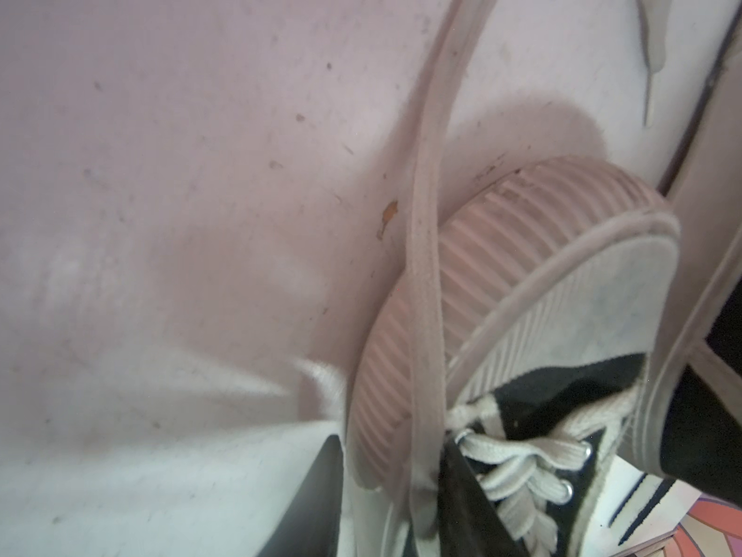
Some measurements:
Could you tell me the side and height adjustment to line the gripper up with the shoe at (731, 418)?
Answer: 11.7 centimetres to the right and 0.1 centimetres up
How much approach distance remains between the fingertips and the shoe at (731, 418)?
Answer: 1.1 centimetres
